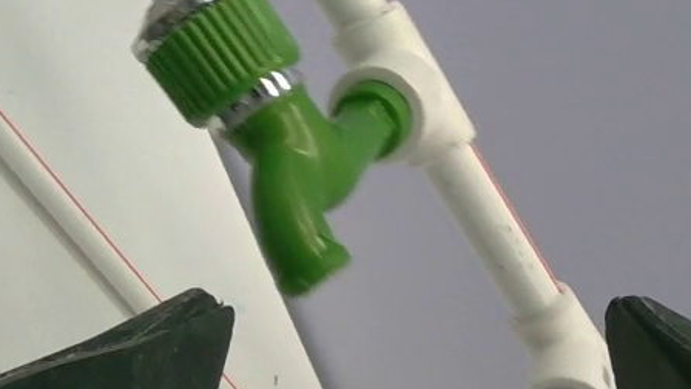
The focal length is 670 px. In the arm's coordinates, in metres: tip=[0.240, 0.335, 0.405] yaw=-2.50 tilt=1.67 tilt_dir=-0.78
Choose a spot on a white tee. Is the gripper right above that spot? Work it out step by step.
White tee: at (404, 82)
Spot straight below the gripper: left of the image
Error right in the image: about -0.001 m
Error up in the image: about 0.106 m
Image right, in the arm's axes = (cos(yaw), sin(yaw)) = (cos(-2.50), sin(-2.50)) = (-0.801, -0.598)
Image up, in the arm's axes = (-sin(yaw), cos(yaw)) = (0.598, -0.801)
Move = error right * image right + error up * image up = -0.001 * (-0.801, -0.598) + 0.106 * (0.598, -0.801) = (0.064, -0.084) m
Goal = tip + move = (0.240, 0.335) + (0.064, -0.084) = (0.304, 0.251) m
Distance to move = sqrt(0.064^2 + (-0.084)^2) = 0.106 m
Lined up (within 0.02 m)? 0.106 >= 0.02, so no
